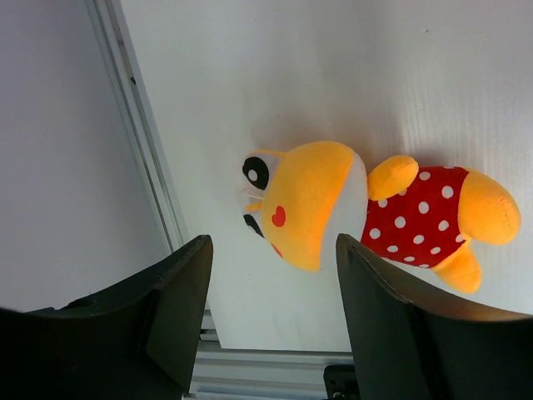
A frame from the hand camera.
From the jaws, how far left or right is the yellow toy, in centimeters? -> 10.3 cm right
Tell me the distance from the viewpoint to the yellow toy. Report lengths in centimeters. -> roughly 23.1 cm
